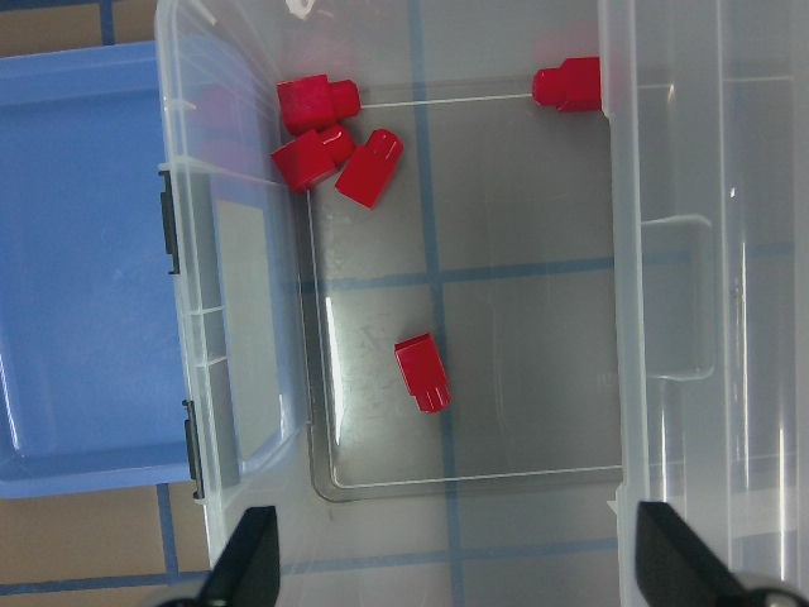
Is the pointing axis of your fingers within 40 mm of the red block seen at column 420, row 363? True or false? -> true
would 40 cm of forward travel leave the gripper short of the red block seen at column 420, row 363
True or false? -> false
